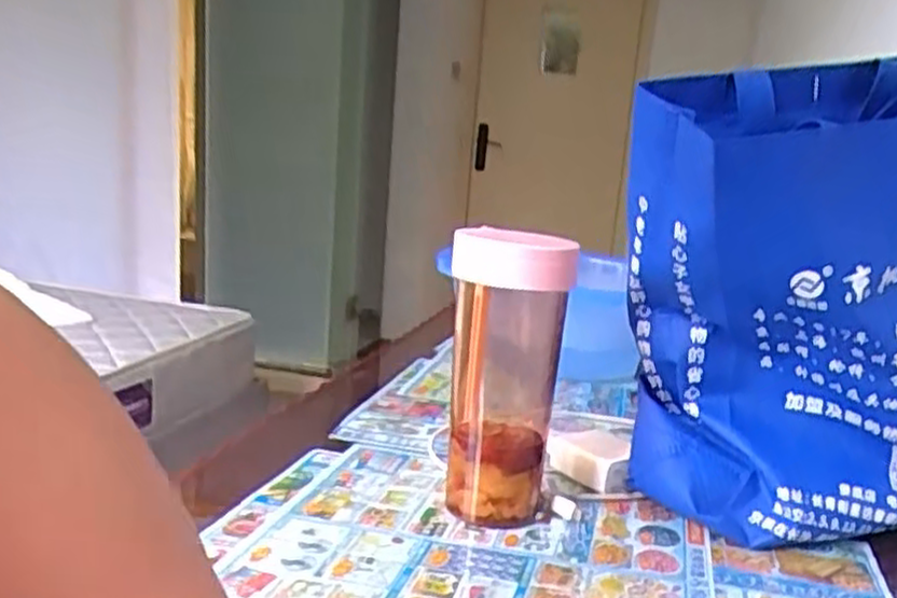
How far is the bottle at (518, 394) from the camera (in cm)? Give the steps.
Edges: (518, 231), (475, 524)
Actual size ≈ 20.1 cm
Apparent size = √((518 - 475)² + (524 - 231)²) = 296 px
Focal length ≈ 850 px
Depth = focal length × actual size / apparent size = 850 × 20.1 / 296 = 57.7 cm
